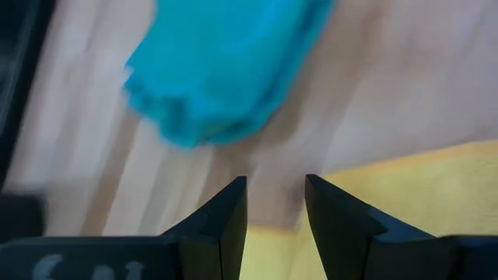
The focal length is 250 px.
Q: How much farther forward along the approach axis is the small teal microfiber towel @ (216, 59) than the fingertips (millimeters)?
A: 97 millimetres
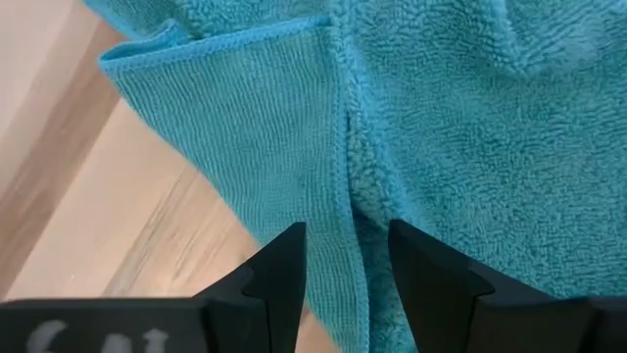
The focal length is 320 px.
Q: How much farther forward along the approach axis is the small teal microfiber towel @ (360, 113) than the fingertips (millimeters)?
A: 24 millimetres
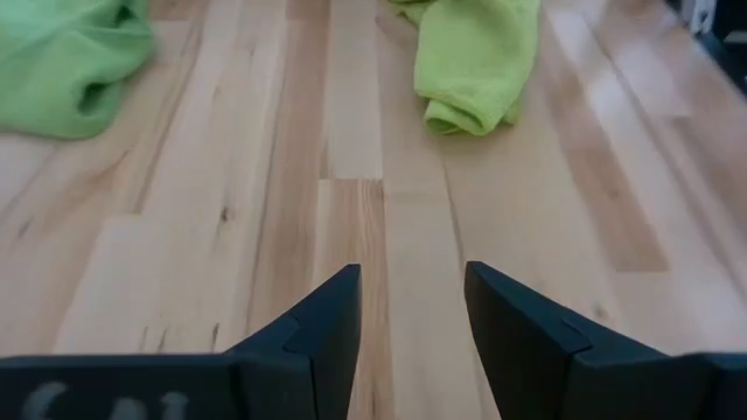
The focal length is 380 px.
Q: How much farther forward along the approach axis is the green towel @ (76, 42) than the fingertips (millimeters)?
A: 200 millimetres
